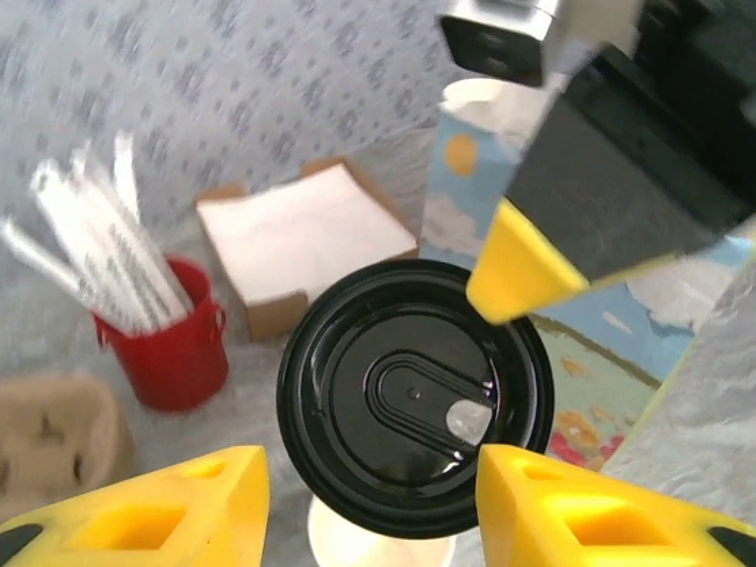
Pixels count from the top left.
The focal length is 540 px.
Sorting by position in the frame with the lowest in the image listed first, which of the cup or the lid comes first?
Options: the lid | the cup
the cup

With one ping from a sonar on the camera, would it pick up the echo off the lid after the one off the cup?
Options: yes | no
no

